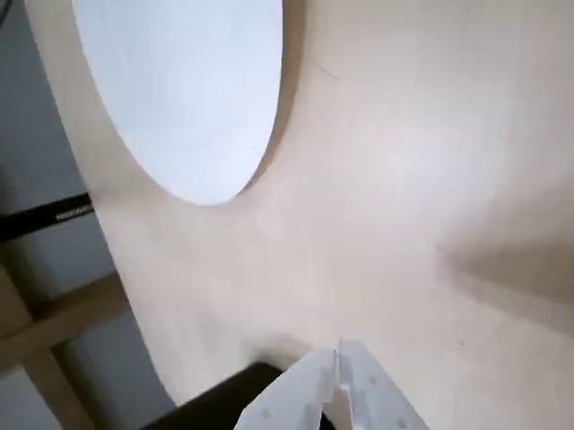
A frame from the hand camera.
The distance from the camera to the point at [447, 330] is 12.0 centimetres.
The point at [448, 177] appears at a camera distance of 10.0 centimetres.
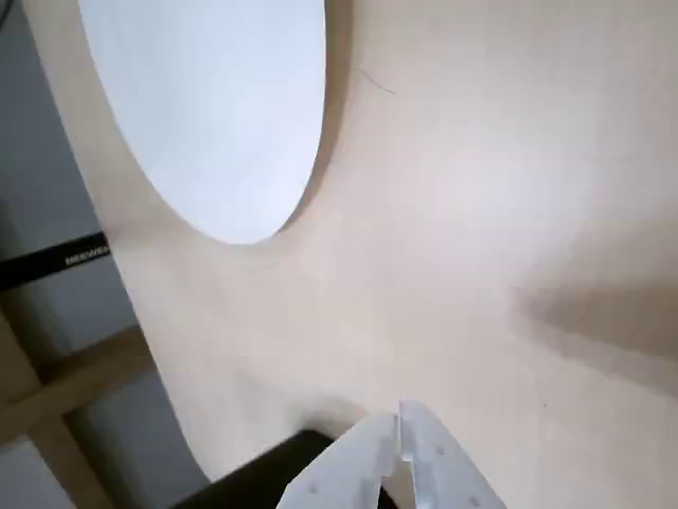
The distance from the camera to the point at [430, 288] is 12.8 centimetres.
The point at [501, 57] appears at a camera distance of 9.1 centimetres.
